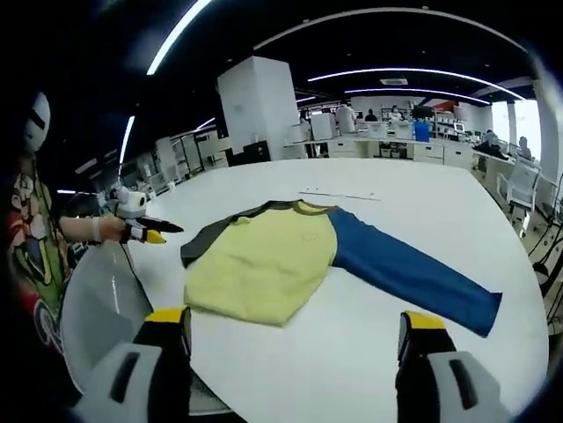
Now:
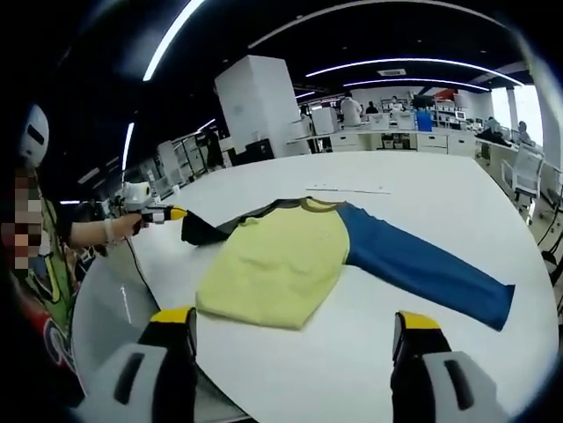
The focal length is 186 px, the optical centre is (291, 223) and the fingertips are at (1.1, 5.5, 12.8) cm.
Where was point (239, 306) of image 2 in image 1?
[227, 301]
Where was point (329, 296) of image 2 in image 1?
[313, 296]
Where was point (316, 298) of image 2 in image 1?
[301, 297]
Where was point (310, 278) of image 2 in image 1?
[297, 278]
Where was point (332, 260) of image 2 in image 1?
[319, 261]
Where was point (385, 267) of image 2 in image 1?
[372, 271]
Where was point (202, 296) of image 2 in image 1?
[191, 290]
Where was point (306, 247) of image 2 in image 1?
[294, 247]
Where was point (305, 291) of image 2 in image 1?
[291, 290]
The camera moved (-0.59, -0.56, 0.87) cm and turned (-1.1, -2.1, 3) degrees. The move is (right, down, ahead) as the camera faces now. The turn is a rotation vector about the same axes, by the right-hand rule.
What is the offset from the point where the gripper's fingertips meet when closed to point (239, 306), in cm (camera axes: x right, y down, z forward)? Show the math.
Match in image 1: (227, 301)
Lens distortion: small
With the camera's turn undone = (227, 301) rotated by (1.1, 2.1, -3) degrees = (239, 299)
Disparity in y = 299 − 306 = -7 px, too small to triangulate
Depth ≈ 26.0 cm
Right of the camera ≈ -8.0 cm
Down from the camera ≈ 12.9 cm
Offset = (right, down, depth) − fingertips = (-8.0, 12.9, 26.0) − (1.1, 5.5, 12.8) = (-9.1, 7.4, 13.2) cm
Would closing now pinch that exact spot? no
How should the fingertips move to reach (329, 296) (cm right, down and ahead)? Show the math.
Match in image 1: (313, 296)
Lens distortion: small
With the camera's turn undone = (313, 296) rotated by (1.1, 2.1, -3) degrees = (323, 291)
Disparity in x = 323 − 329 = -6 px, too small to triangulate
Depth ≈ 24.9 cm
Right of the camera ≈ 5.4 cm
Down from the camera ≈ 10.5 cm
Offset = (right, down, depth) − fingertips = (5.4, 10.5, 24.9) − (1.1, 5.5, 12.8) = (4.3, 5.0, 12.1) cm
Would closing now pinch that exact spot? no
